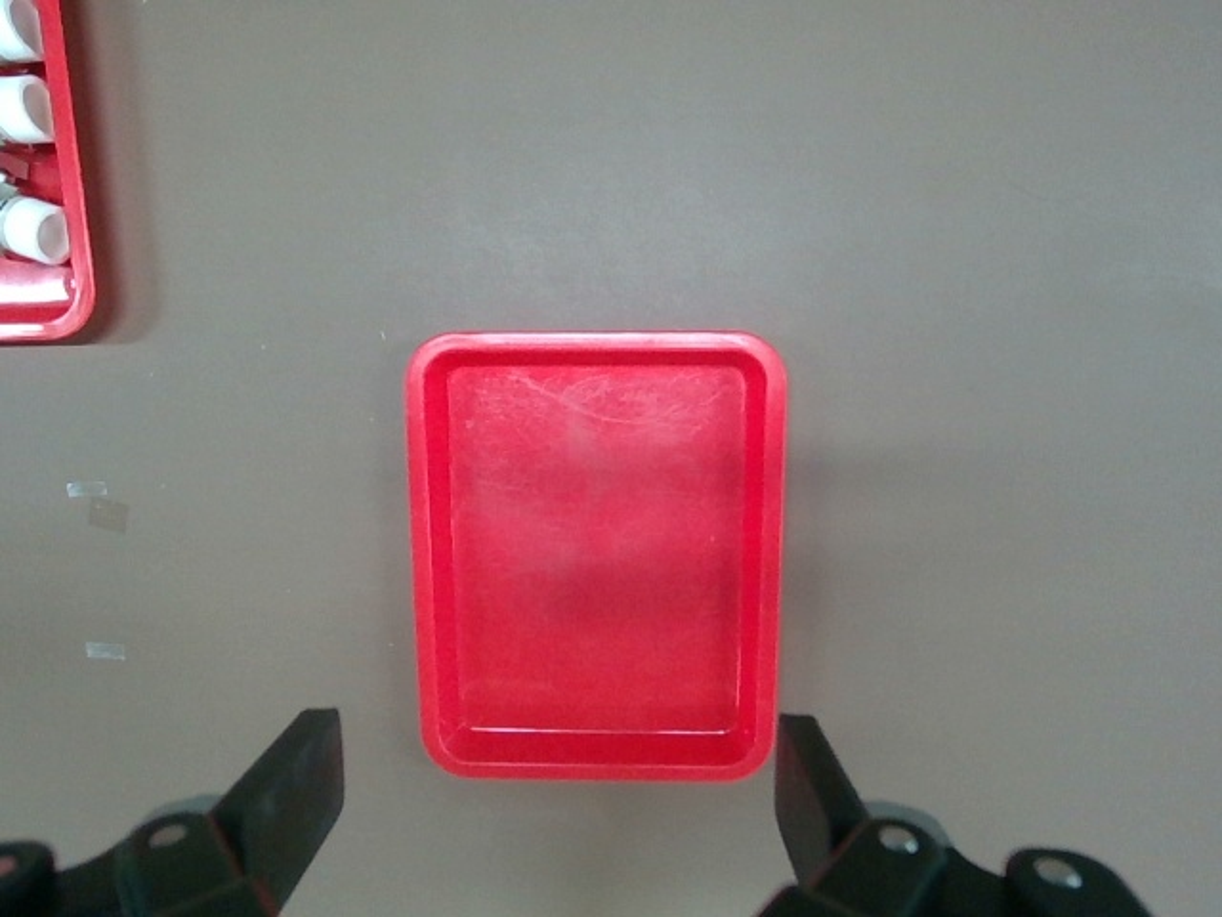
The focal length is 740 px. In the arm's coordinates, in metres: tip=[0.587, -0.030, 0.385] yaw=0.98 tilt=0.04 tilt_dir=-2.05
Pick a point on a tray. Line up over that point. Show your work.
Tray: pixel (596, 476)
Where the gripper would land: (618, 478)
Offset right in the image: about -0.016 m
Offset up in the image: about 0.002 m
Image right, in the arm's axes = (cos(yaw), sin(yaw)) = (cos(0.98), sin(0.98)) = (0.557, 0.830)
Image up, in the arm's axes = (-sin(yaw), cos(yaw)) = (-0.830, 0.557)
Move = offset right * image right + offset up * image up = -0.016 * (0.557, 0.830) + 0.002 * (-0.830, 0.557) = (-0.011, -0.012) m
New position = tip + move = (0.587, -0.030) + (-0.011, -0.012) = (0.576, -0.042) m
Distance to move = sqrt((-0.011)^2 + (-0.012)^2) = 0.016 m
Lined up before moving (within 0.02 m)? 0.016 < 0.02, so yes
